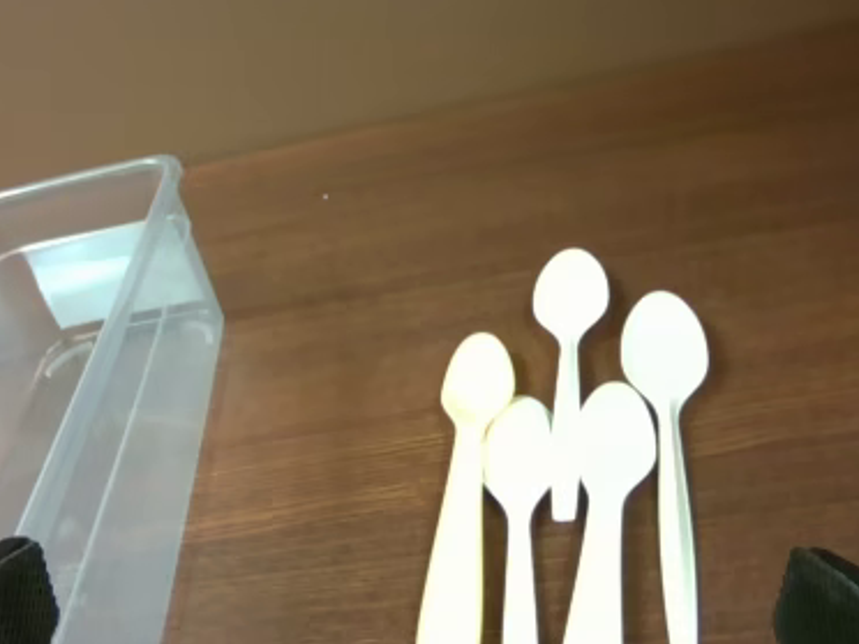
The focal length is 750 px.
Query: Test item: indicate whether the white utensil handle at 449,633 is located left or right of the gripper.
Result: Hmm, right.
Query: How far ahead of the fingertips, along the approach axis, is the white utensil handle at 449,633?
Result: 113 mm along the approach axis.
